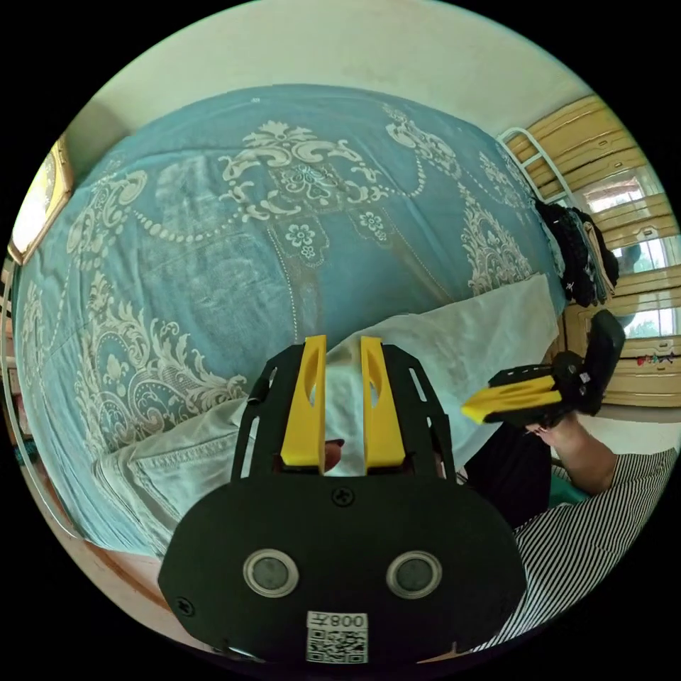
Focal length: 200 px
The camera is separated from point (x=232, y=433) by 22cm.
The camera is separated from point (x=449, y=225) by 39cm.
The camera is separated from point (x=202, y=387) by 25cm.
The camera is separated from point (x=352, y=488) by 5cm.
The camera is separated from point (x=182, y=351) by 24cm.
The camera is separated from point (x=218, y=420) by 21cm.
